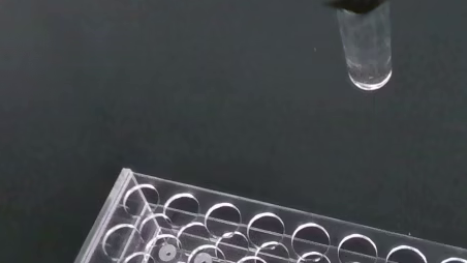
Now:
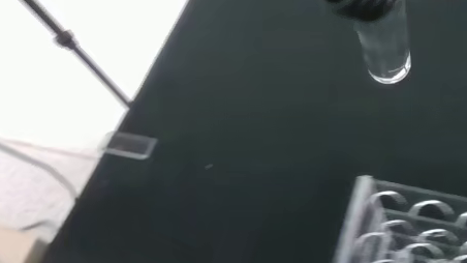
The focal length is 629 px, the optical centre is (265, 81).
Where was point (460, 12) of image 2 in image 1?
[276, 23]
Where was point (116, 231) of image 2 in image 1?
out of view
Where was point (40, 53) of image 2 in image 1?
out of view
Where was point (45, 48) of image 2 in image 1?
out of view
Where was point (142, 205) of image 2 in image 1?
out of view
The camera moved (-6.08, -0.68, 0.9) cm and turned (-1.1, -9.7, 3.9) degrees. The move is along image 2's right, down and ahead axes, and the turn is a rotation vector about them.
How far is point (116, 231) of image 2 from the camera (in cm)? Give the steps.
Same point in image 1: out of view, so can't triangulate
Depth ≈ 46.0 cm
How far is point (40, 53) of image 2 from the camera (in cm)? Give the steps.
Same point in image 1: out of view, so can't triangulate
Depth ≈ 122.8 cm
